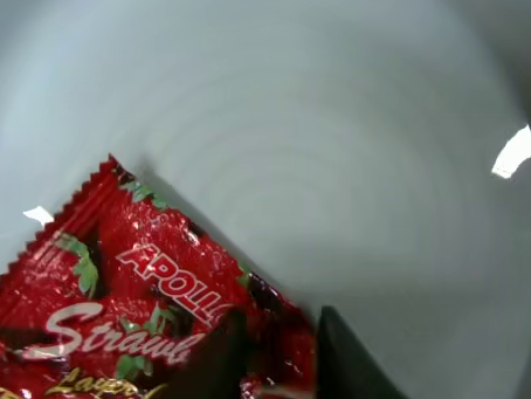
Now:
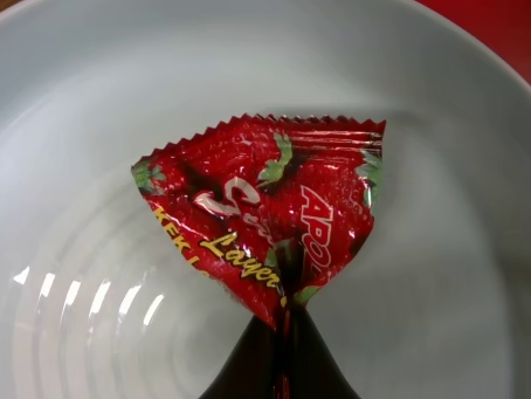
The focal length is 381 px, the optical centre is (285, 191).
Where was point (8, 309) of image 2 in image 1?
[71, 152]
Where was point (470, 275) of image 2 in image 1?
[518, 189]
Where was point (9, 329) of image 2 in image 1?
[68, 172]
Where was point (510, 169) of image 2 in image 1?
out of view
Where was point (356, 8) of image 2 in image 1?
out of view
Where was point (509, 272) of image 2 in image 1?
out of view
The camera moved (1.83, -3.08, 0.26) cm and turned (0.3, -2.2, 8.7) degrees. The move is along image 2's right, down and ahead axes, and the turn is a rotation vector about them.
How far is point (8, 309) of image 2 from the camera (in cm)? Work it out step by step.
Same point in image 1: (71, 152)
Lens distortion: small
Without the rotation = (71, 152) rotated by (-0.3, 2.2, -8.7) degrees = (87, 186)
Parallax in y = 186 - 309 = -123 px
Pixels from centre = 186 - 191 = -5 px
Depth = (focal length · move down - pixels from centre · move ahead) / parallax = (381 · (-3.08) - (-5) · 0.26) / (-123) = (-1173.48 - (-1.3)) / (-123) = -1172.18 / (-123) = 9.5 cm
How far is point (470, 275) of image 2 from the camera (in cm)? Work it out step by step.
Same point in image 1: (518, 189)
Lens distortion: small
Without the rotation = (518, 189) rotated by (-0.3, 2.2, -8.7) degrees = (536, 154)
Parallax in y = 154 - 275 = -121 px
Pixels from centre = 154 - 191 = -37 px
Depth = (focal length · move down - pixels from centre · move ahead) / parallax = (381 · (-3.08) - (-37) · 0.26) / (-121) = (-1173.48 - (-9.62)) / (-121) = -1163.86 / (-121) = 9.6 cm
